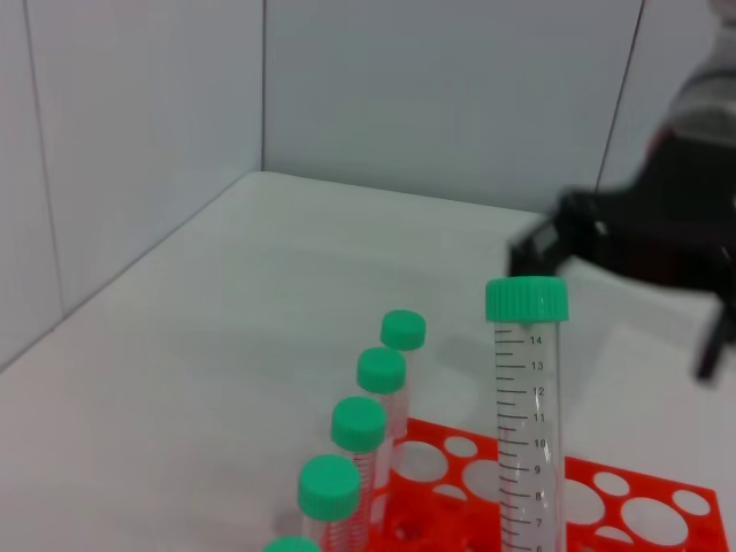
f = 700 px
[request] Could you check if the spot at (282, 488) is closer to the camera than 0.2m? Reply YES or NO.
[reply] NO.
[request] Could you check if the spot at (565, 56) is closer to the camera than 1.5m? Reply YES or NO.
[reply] YES.
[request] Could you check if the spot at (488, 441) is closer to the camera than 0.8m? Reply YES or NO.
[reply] YES.
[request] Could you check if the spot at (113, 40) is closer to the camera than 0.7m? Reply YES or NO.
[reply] YES.
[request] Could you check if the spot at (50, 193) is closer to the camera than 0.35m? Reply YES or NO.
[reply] NO.
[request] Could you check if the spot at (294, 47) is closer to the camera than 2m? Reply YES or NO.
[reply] YES.
